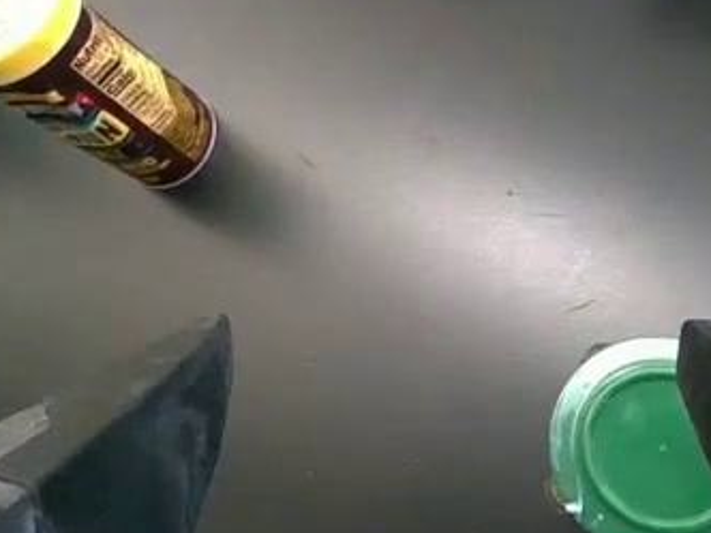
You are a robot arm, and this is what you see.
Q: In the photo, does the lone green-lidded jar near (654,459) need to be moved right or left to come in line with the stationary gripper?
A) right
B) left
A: B) left
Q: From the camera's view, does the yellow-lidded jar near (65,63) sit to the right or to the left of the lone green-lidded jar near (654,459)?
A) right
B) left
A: B) left
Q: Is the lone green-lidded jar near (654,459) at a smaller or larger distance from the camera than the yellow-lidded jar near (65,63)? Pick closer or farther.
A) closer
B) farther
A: A) closer
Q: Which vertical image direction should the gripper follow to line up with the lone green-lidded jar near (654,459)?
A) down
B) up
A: A) down
